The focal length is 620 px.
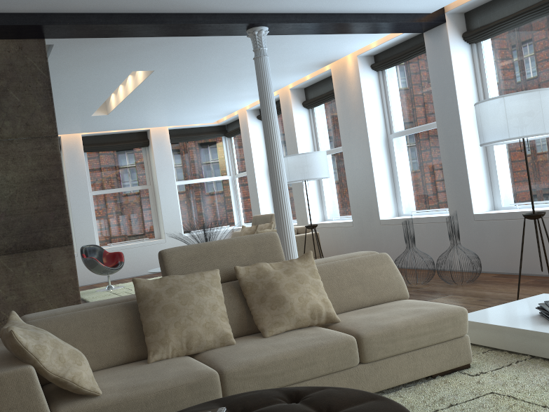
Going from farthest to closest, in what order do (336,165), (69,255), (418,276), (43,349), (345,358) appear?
1. (336,165)
2. (418,276)
3. (69,255)
4. (345,358)
5. (43,349)

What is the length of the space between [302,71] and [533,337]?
20.9 ft

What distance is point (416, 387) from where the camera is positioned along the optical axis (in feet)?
11.3

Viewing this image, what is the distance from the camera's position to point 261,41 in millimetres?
6279

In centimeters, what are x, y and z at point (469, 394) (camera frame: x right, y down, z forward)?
(100, 96, 323)

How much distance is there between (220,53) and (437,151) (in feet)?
9.96

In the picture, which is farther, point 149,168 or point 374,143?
point 149,168

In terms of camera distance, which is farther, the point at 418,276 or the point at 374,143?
the point at 374,143

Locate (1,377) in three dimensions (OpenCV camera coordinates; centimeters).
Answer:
(-113, 71, 254)

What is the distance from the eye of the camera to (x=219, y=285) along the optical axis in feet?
11.7

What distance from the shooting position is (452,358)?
11.8 feet

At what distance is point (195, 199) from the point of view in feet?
44.8

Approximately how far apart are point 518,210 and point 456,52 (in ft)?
6.35

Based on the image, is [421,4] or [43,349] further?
[421,4]

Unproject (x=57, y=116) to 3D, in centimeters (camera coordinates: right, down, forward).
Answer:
(-355, -146, 1003)

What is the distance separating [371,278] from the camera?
13.3 feet

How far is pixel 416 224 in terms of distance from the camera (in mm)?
8112

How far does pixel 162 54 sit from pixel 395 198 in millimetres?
3883

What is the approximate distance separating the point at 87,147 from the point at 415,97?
7.04 m

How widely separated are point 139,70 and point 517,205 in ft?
15.7

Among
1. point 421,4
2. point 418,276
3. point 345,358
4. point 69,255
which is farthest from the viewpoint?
point 418,276

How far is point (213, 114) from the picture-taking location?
1222cm

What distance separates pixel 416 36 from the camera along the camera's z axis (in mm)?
8082
